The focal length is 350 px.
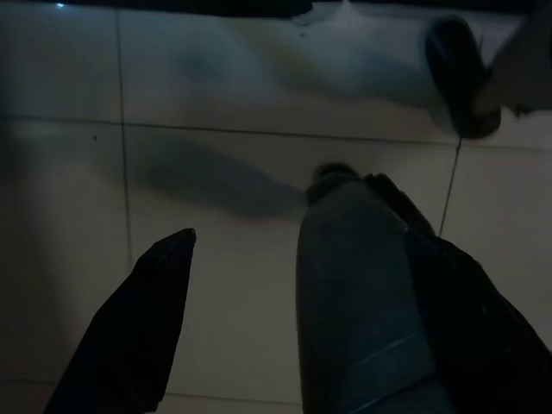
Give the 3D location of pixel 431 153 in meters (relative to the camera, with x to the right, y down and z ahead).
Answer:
(0.242, -0.082, 0.556)

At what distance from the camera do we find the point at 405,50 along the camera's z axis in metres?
0.515

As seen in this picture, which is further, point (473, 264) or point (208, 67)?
point (208, 67)

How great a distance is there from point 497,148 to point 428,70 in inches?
6.60

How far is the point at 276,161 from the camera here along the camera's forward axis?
564 mm

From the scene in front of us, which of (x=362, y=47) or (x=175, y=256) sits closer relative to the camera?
(x=175, y=256)

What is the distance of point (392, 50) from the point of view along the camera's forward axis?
0.516 meters

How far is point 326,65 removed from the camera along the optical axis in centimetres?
52.3

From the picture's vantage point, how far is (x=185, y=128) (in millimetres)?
562

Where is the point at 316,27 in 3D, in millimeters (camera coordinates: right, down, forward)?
(54, -259, 508)

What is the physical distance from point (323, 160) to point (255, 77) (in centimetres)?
16.4

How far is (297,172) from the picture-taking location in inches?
22.30

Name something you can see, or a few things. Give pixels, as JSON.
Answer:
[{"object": "pale floor tiles", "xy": [216, 85]}, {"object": "smooth plastic bottle", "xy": [358, 293]}]

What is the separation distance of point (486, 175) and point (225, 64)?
44.9 cm

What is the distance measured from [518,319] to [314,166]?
49.7 cm

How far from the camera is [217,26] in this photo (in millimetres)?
513

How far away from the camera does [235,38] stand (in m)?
0.516
